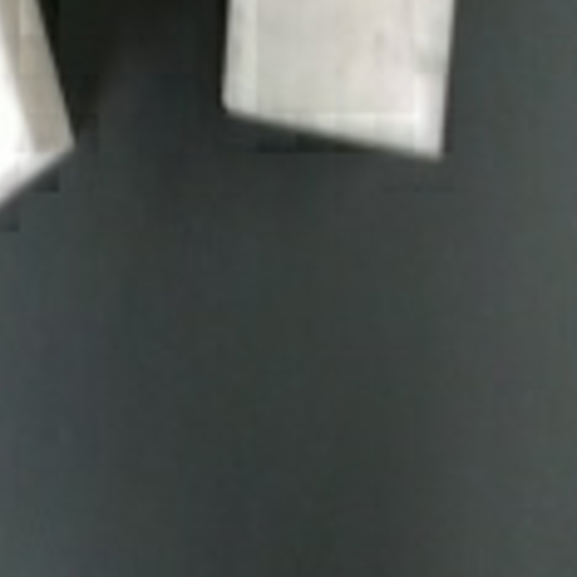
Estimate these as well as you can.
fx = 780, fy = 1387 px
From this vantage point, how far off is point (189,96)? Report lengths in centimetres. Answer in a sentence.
From the viewpoint of this photo, point (189,96) is 13.3 cm away.
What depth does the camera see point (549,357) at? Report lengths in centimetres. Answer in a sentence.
Seen from the camera, point (549,357) lies at a depth of 14.2 cm.
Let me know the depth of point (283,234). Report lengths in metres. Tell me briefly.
From the lens, point (283,234) is about 0.136 m away.
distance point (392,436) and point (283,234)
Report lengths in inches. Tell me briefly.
The 3D distance between point (392,436) and point (283,234) comes to 1.1 in.
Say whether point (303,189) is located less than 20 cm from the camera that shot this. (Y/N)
Y.
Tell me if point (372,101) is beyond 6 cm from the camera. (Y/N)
Y.
